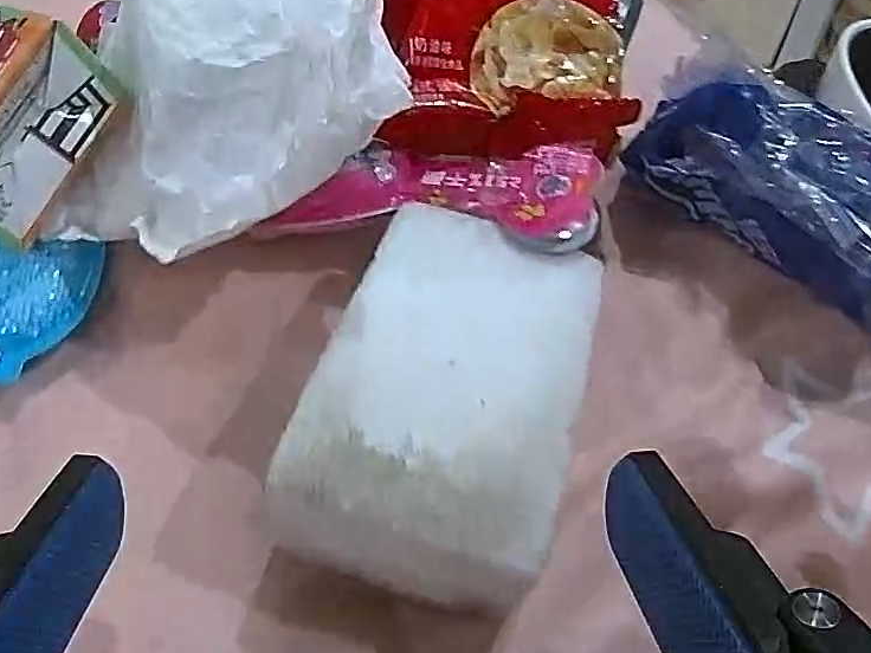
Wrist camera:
1. Suppose a camera move to centre the white bag at [258, 64] is too large. Which side of centre will the white bag at [258, 64] end up on, left or right?
right
2. In a left-right mirrored copy of this photo, which side shows the blue plastic bag at [750, 160], left or right?
left
3. To make 'the red snack packet at [508, 43] is ___ the camera than the white foam block at [423, 459]' false, which would you put in the blank, farther from or closer to?
closer to
